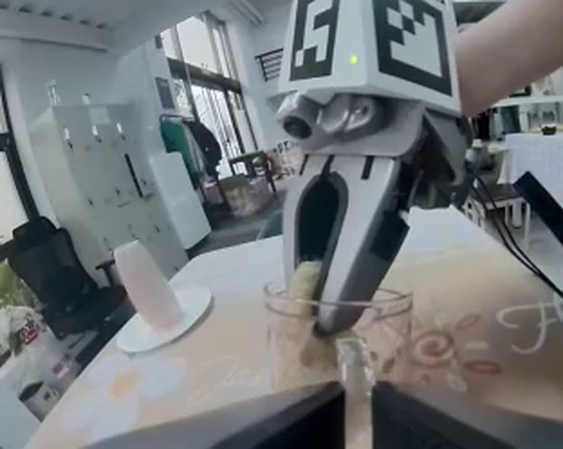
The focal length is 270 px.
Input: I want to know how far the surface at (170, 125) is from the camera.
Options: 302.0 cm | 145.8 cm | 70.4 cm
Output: 302.0 cm
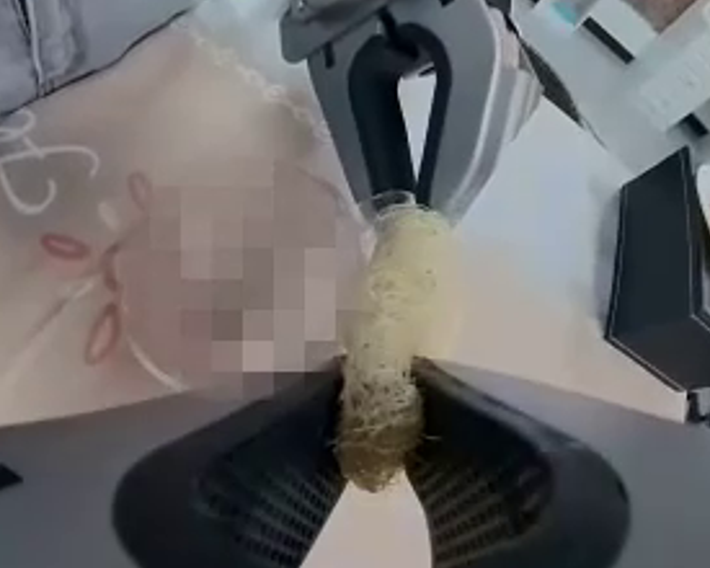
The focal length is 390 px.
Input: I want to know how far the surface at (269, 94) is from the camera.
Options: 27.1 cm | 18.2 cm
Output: 27.1 cm
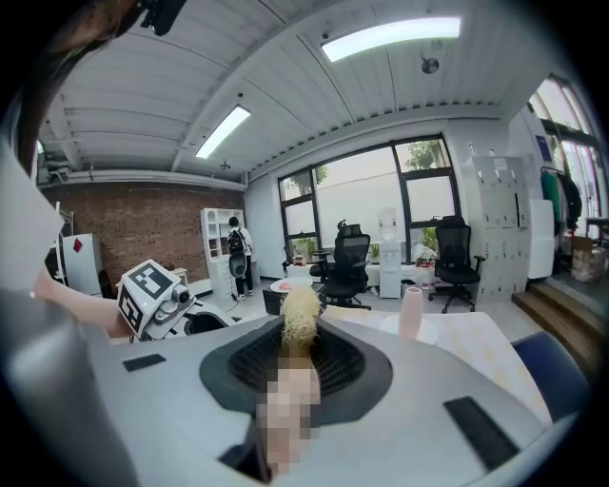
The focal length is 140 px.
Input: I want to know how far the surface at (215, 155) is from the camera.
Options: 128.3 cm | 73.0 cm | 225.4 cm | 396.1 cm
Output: 225.4 cm
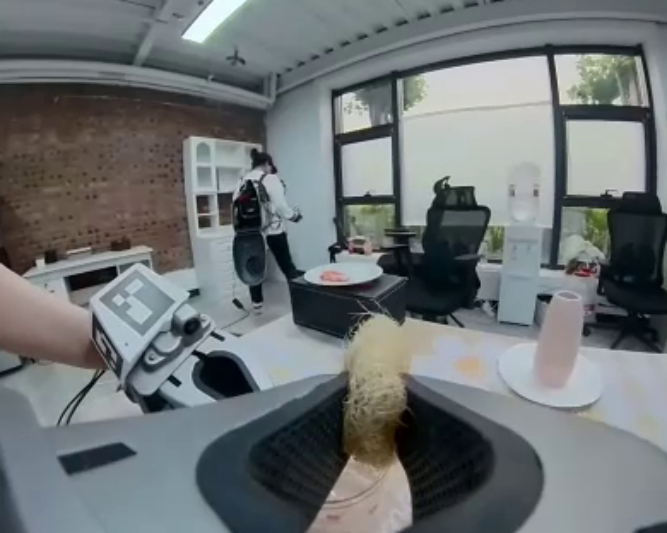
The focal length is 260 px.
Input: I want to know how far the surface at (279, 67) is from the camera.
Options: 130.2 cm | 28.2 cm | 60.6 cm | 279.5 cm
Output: 279.5 cm
